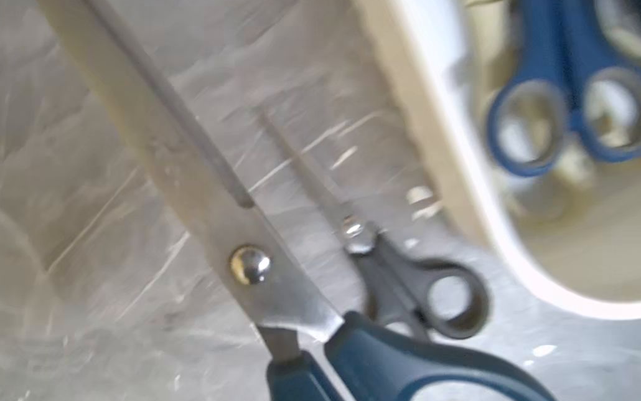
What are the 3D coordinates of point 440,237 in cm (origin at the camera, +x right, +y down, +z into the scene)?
(5.5, 1.7, 20.4)

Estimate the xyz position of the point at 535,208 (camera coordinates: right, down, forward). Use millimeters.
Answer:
(95, 5, 203)

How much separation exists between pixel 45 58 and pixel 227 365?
0.155 m

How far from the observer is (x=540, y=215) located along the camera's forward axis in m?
0.203

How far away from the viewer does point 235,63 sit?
0.190 m

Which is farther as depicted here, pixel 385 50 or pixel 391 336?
pixel 385 50

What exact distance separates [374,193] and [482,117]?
2.10 inches

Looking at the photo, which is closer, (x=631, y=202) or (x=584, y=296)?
(x=584, y=296)

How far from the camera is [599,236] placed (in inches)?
7.53

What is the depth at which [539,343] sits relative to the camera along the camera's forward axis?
0.692 ft

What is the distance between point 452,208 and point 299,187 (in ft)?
0.224

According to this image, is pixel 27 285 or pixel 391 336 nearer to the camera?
pixel 391 336

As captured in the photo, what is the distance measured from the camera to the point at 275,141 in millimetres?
193

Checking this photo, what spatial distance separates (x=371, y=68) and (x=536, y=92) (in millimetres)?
66

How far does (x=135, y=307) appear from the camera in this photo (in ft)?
0.607

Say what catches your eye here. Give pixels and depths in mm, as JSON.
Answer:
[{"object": "slim dark-blue-handled steel scissors", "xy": [372, 378], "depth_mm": 85}]

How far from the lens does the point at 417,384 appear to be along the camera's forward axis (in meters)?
0.088

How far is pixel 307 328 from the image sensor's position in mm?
83
